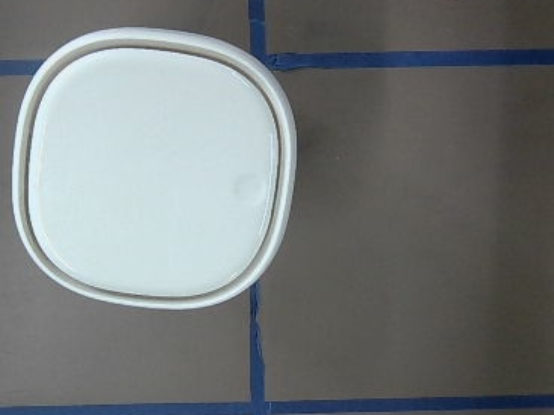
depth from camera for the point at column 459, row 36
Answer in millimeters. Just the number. 451
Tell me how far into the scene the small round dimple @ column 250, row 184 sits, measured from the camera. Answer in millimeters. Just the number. 319
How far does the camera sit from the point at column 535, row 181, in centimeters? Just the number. 47
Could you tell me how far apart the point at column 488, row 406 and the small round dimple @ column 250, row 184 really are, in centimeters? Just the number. 29
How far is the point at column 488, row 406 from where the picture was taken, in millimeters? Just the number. 507
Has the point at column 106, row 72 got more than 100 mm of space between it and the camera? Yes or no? Yes
